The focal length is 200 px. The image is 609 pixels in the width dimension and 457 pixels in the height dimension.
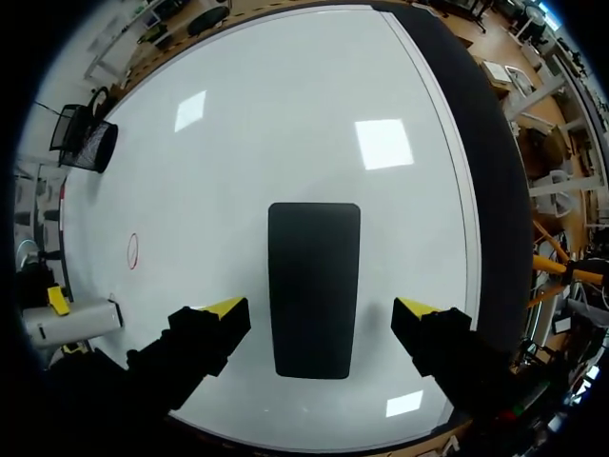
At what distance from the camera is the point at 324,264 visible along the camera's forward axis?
99 mm

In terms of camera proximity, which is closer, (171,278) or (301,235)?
(301,235)

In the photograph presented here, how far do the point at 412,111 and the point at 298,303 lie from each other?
0.162m

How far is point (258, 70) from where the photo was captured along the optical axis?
0.140 m

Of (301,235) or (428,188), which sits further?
(428,188)

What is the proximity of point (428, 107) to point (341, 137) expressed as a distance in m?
0.086

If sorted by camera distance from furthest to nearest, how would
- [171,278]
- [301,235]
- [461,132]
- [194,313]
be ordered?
[171,278] → [461,132] → [301,235] → [194,313]

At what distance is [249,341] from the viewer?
0.144 m

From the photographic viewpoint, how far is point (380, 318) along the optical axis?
13.5 centimetres

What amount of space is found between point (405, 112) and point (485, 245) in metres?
0.129

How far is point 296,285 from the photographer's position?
3.93 inches

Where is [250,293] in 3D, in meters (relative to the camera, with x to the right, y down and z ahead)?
(-0.051, 0.050, 0.143)

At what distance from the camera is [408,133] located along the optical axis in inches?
5.10

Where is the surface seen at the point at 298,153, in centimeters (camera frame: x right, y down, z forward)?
(-1.3, -5.4, 13.8)

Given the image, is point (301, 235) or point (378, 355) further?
point (378, 355)

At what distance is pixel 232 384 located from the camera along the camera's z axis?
148 millimetres

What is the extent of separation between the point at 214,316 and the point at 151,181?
17.4 centimetres

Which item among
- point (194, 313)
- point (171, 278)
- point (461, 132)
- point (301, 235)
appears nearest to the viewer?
point (194, 313)

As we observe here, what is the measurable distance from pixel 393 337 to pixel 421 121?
174 mm

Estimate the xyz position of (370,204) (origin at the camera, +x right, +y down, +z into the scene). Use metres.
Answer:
(0.037, -0.017, 0.134)

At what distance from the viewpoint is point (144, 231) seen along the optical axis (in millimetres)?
154

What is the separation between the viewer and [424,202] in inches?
5.11

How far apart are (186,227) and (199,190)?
0.111ft
